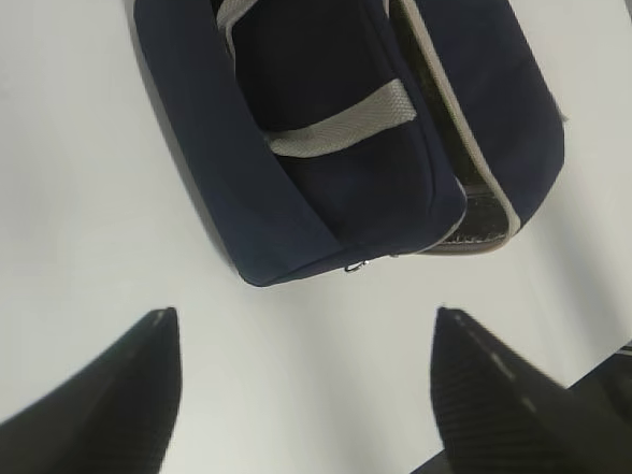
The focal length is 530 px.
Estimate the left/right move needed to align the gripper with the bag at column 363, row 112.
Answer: Right 0.034 meters
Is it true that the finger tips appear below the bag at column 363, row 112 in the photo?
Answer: Yes
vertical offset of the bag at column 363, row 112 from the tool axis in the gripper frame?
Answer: Up 0.023 meters
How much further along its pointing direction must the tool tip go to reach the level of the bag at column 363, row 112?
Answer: 0.160 meters
